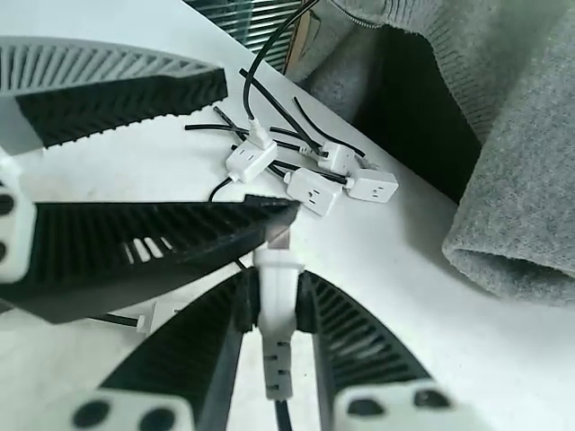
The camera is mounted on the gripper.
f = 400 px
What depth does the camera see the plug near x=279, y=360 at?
around 5.0 in
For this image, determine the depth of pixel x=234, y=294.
around 4.7 in
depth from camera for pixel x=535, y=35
around 12.4 in
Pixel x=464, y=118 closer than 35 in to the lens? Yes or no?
yes
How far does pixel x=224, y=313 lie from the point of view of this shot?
around 4.3 in
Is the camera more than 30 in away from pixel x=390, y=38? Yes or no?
no
